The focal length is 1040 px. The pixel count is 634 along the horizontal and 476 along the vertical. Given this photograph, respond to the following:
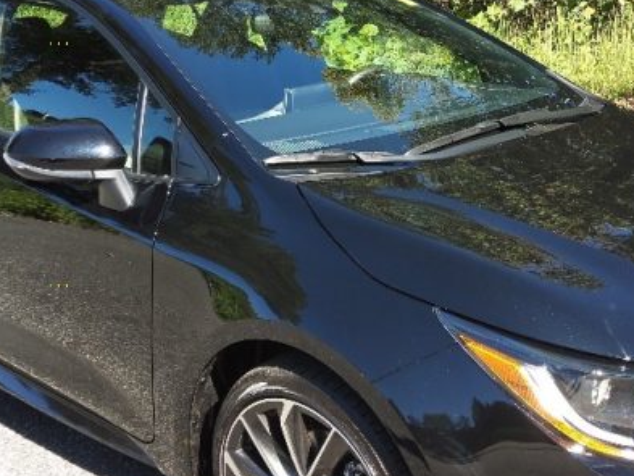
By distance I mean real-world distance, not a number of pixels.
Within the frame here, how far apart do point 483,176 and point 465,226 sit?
356mm

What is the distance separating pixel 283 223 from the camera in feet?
8.52

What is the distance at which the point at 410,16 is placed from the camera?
3.92 meters

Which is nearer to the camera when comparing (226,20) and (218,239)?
(218,239)

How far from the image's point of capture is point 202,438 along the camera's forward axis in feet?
9.50

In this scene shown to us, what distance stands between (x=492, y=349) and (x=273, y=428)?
71 centimetres

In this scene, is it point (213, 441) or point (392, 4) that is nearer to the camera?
point (213, 441)

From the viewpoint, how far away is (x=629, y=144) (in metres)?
3.21

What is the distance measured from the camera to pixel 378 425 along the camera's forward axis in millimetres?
2373

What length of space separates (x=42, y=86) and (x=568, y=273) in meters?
1.82

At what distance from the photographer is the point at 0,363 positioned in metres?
3.55

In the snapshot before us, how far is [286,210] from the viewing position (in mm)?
2614

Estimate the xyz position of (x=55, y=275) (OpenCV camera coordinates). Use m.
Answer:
(-0.78, 0.11, 3.17)

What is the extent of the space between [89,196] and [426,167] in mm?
963

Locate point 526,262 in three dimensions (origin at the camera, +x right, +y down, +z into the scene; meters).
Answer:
(0.48, 0.06, 2.36)

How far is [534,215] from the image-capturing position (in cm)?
259

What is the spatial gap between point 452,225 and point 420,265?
0.20 meters

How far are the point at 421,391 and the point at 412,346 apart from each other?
0.10 meters

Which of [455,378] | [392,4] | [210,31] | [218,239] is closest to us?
[455,378]

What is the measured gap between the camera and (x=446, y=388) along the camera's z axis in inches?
87.1

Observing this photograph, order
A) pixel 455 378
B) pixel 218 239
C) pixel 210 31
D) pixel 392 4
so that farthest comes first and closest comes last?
pixel 392 4
pixel 210 31
pixel 218 239
pixel 455 378

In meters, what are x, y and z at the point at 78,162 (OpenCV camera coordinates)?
(-0.64, -0.20, 2.84)
